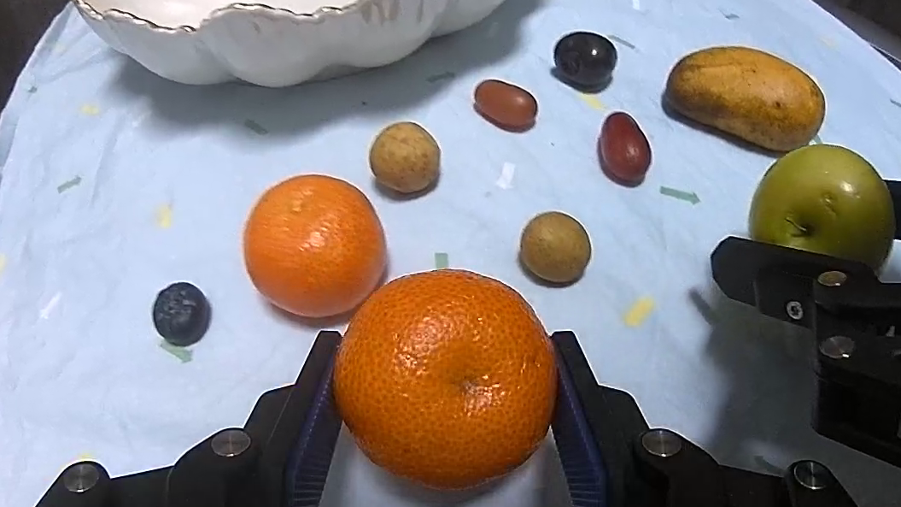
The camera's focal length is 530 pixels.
Suppose the camera were aimed squarely at the dull orange fruit at (443, 375). Which way, right or left, should it pan to center the apple?
Right.
To tow the apple closer to the centre of the photo, which side of it should the rope be tied to, left or right?
Left.
